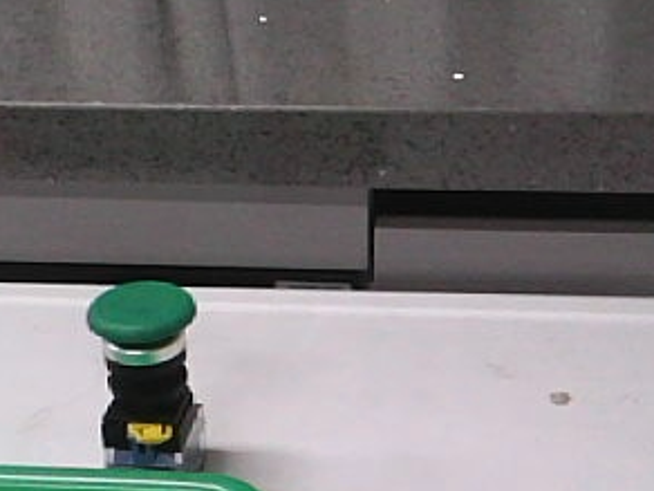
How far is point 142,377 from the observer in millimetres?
379

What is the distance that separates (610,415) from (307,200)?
18.0 cm

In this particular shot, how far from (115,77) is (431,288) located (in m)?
0.192

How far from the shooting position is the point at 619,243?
21.23 inches

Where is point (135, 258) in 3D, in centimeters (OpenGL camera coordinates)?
(-9.9, -0.7, -56.8)

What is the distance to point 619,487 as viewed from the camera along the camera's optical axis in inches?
16.13

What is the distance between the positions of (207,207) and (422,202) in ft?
0.350

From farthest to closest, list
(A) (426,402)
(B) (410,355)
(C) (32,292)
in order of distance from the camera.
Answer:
(C) (32,292) > (B) (410,355) > (A) (426,402)

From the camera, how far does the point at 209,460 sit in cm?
42.8

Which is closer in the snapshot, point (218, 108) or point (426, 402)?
point (426, 402)

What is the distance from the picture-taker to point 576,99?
1.684 feet

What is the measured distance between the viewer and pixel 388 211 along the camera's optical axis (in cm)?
54.7

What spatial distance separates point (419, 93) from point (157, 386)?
216 mm

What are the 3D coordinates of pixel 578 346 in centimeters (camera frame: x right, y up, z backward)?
(11.4, -4.6, -50.2)

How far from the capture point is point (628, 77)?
0.540 metres

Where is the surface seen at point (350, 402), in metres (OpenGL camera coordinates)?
(0.010, -0.066, -0.464)

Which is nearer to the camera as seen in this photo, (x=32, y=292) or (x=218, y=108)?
(x=218, y=108)

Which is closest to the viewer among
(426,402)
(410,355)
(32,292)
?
(426,402)

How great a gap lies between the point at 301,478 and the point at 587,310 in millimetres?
186

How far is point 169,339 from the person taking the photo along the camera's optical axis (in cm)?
37.7

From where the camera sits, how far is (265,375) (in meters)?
0.484

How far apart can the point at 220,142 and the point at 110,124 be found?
5.2 cm
